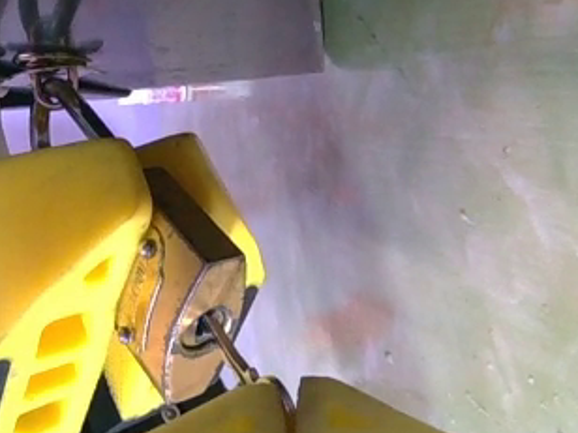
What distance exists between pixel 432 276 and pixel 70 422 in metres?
0.106

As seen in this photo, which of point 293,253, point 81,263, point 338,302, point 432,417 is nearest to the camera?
point 81,263

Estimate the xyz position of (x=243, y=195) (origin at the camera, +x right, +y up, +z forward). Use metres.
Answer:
(-0.026, 0.012, 0.412)

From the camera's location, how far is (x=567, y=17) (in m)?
0.135

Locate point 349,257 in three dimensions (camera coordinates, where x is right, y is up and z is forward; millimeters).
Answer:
(22, -14, 265)

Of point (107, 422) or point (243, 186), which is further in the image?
point (243, 186)

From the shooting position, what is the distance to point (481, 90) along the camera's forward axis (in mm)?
167

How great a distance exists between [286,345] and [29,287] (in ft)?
0.854

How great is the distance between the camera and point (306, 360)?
0.330m

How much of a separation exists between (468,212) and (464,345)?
0.036 metres

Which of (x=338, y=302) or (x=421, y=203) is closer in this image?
(x=421, y=203)

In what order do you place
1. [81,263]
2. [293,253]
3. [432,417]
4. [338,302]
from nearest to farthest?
[81,263]
[432,417]
[338,302]
[293,253]

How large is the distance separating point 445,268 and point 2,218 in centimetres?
12.1

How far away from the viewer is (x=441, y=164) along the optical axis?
7.52 inches

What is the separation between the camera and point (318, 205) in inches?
11.42

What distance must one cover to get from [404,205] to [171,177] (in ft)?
0.359

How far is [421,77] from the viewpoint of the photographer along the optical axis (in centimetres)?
19.5

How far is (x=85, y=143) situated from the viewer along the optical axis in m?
0.114

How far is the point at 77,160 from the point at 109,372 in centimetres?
5.3

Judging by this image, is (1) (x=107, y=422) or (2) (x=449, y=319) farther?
(2) (x=449, y=319)

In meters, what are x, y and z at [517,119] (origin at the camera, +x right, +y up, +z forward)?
(0.049, 0.021, 0.156)

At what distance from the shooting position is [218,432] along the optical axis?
3.15 inches

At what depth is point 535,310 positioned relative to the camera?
0.525 ft
